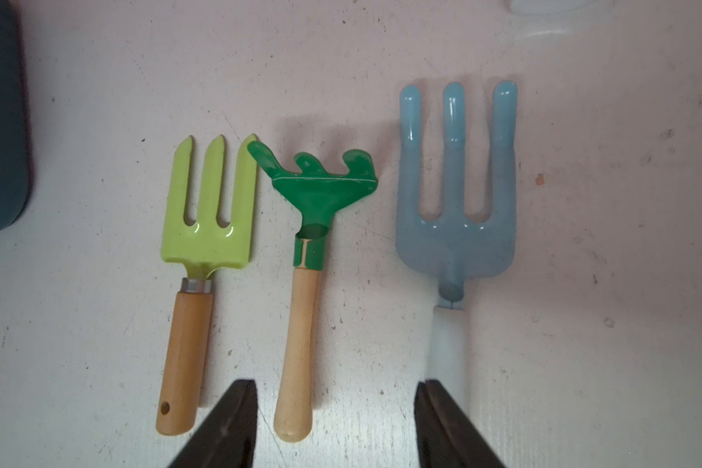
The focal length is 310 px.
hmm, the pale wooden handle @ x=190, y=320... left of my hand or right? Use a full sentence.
Horizontally, the pale wooden handle @ x=190, y=320 is offset from the gripper to the left.

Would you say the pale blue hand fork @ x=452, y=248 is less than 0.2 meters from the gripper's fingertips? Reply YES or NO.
YES

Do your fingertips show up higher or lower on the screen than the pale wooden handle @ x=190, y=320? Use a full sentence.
The fingertips are lower in the photo.

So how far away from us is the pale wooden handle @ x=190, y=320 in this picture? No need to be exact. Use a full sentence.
The pale wooden handle @ x=190, y=320 has a depth from the camera of 0.20 meters.

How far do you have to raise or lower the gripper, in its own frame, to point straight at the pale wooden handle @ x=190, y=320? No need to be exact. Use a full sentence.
For the arm to point straight at the pale wooden handle @ x=190, y=320, its up/down shift in gripper coordinates is 0.05 meters down.

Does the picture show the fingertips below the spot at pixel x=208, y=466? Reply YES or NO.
NO.

